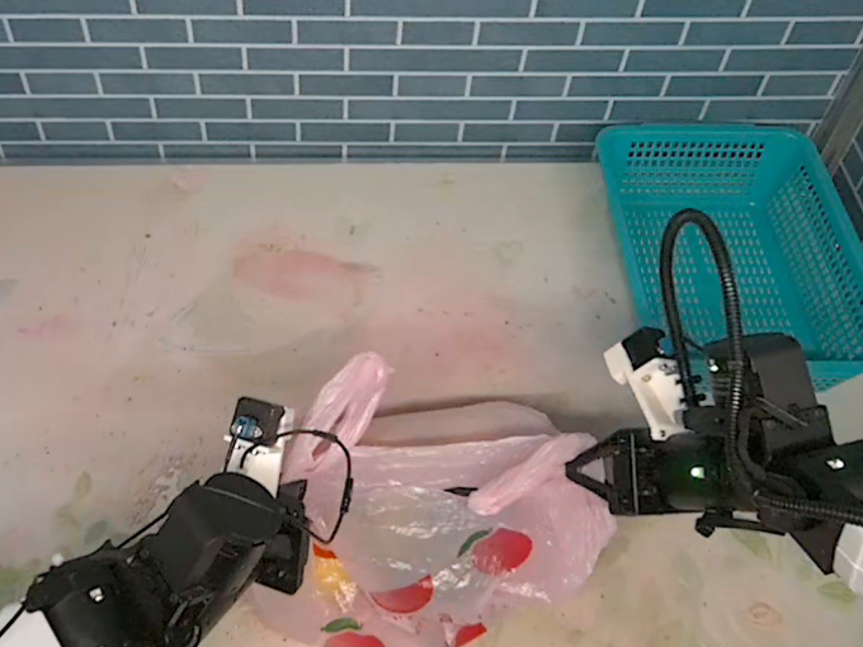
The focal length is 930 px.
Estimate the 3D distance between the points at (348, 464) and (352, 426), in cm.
8.8
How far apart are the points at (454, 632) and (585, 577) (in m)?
0.14
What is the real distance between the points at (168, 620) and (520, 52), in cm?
79.8
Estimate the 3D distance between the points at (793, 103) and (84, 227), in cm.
92.7
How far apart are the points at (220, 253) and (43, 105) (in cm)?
30.7
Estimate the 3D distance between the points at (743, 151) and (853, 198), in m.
0.19
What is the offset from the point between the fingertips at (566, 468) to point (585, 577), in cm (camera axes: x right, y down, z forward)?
0.9, 8.5, -2.9
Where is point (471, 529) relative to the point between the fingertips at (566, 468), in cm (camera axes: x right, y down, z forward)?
-8.9, 4.1, -4.0
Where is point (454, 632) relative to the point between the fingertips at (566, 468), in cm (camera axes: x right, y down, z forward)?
-9.4, 15.4, 2.7
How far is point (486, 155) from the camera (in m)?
1.27
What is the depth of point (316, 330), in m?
1.07
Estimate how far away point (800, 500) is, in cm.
58.7
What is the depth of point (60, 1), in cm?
108.7
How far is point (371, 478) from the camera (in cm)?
80.8
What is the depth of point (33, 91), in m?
1.19
